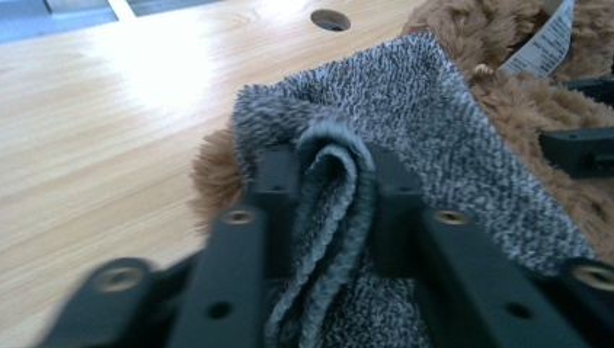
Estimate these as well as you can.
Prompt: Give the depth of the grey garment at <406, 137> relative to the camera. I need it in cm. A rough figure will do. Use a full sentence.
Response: The distance from the camera to the grey garment at <406, 137> is 13 cm.

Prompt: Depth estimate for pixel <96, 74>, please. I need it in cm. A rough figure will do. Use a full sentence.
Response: Pixel <96, 74> sits 27 cm from the camera.

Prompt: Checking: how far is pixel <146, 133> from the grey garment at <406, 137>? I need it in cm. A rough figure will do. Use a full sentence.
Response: The direct distance between pixel <146, 133> and the grey garment at <406, 137> works out to 20 cm.

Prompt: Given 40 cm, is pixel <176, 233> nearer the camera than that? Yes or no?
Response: yes

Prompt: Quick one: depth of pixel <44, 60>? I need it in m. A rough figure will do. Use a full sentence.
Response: Pixel <44, 60> is at a depth of 0.27 m.

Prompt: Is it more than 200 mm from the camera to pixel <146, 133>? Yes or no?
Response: yes

